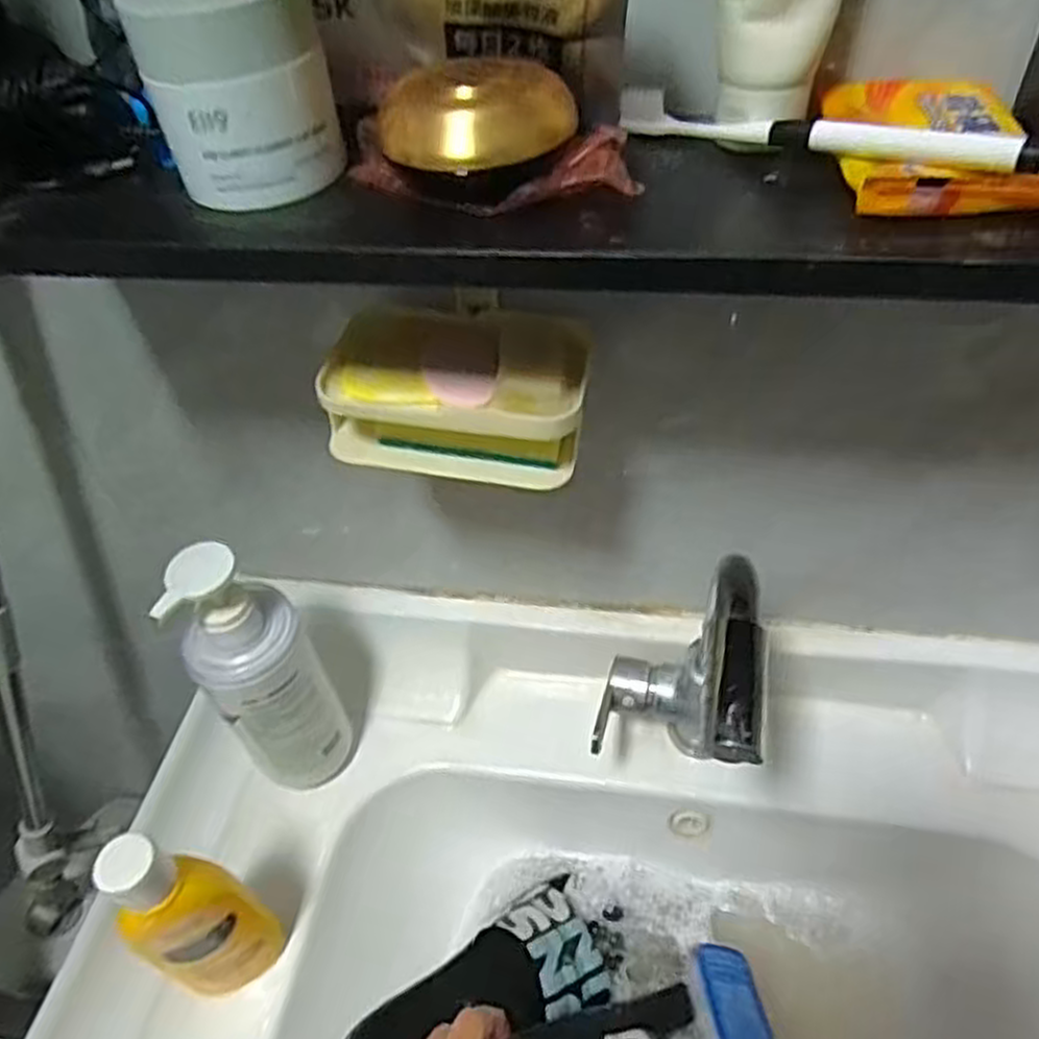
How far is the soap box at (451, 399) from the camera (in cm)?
43.4
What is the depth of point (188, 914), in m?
0.47
